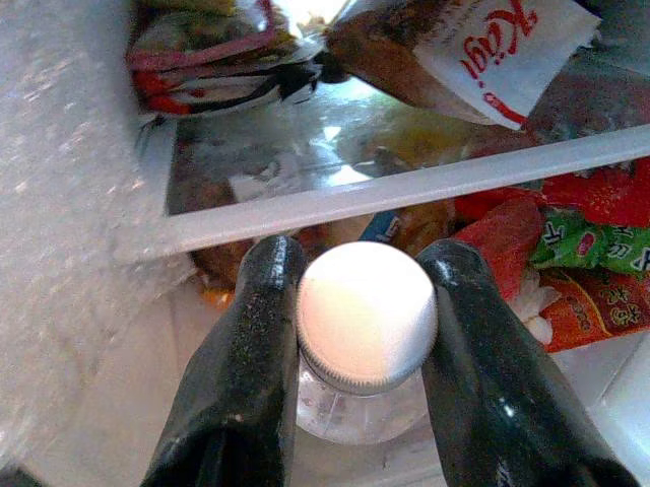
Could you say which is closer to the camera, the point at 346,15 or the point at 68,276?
the point at 68,276

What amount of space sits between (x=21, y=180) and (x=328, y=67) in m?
0.36

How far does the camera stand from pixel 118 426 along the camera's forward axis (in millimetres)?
244

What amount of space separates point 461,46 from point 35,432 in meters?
0.41

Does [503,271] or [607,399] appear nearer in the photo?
[503,271]

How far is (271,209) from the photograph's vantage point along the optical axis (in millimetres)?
286

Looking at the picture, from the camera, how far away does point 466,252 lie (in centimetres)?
8.5

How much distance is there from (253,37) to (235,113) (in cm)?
8.2

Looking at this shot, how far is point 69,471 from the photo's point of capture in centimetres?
20.5

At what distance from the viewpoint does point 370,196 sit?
0.30 meters

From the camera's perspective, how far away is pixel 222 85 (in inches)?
16.86

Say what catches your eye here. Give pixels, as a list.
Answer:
- small clear bottle (360, 400)

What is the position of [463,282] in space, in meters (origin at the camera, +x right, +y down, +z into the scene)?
(0.025, 0.007, 0.076)

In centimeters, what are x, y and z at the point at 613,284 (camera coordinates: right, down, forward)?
(30.6, 4.6, 44.4)

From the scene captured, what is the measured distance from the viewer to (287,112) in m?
0.47

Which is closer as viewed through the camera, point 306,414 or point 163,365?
point 306,414

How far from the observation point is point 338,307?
79mm
